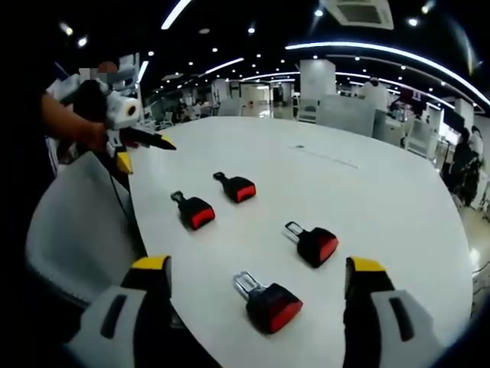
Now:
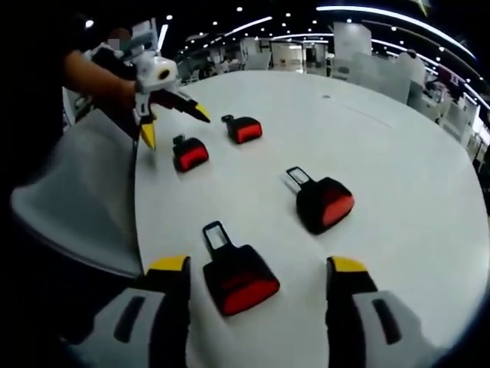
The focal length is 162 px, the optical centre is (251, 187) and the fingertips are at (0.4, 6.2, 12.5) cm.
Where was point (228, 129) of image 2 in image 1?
[224, 187]
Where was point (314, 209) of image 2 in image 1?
[311, 251]
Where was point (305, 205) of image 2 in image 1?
[304, 249]
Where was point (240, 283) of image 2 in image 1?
[278, 308]
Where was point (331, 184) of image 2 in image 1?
[321, 232]
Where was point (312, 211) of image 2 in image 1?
[311, 253]
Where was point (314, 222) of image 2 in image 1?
[313, 260]
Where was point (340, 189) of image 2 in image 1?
[327, 234]
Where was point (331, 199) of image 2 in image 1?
[323, 243]
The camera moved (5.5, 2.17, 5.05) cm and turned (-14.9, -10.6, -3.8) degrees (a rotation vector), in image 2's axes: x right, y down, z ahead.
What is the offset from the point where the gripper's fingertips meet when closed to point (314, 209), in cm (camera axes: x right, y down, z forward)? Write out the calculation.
Match in image 1: (311, 251)
Lens distortion: too large to triangulate
Depth by eye: about 14.0 cm
Right of the camera: about 5.8 cm
Down from the camera: about 2.0 cm
From the fingertips = (right, down, depth) - fingertips = (5.8, 2.0, 14.0) - (0.4, 6.2, 12.5) = (5.4, -4.2, 1.5) cm
Between the fingers? no
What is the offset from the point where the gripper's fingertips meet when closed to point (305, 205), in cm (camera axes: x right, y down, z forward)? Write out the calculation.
Match in image 1: (304, 249)
Lens distortion: too large to triangulate
Depth by eye: about 15.0 cm
Right of the camera: about 5.3 cm
Down from the camera: about 1.7 cm
From the fingertips = (right, down, depth) - fingertips = (5.3, 1.7, 15.0) - (0.4, 6.2, 12.5) = (4.9, -4.5, 2.5) cm
Between the fingers? no
